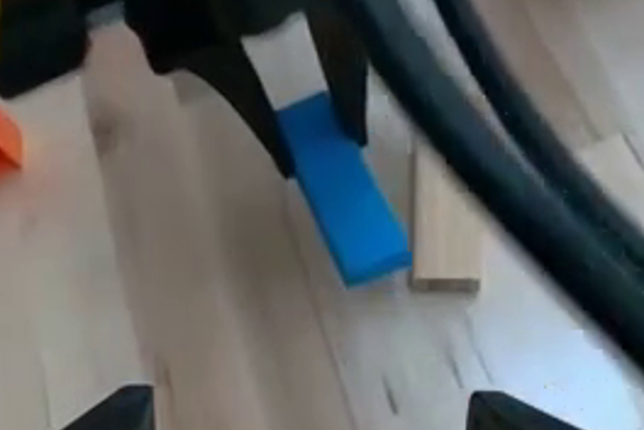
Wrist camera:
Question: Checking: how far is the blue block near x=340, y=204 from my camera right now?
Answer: approximately 287 mm

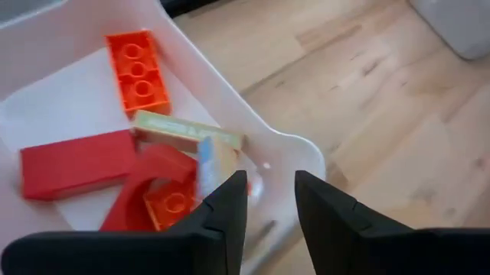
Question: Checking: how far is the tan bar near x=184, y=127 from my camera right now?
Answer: approximately 172 mm

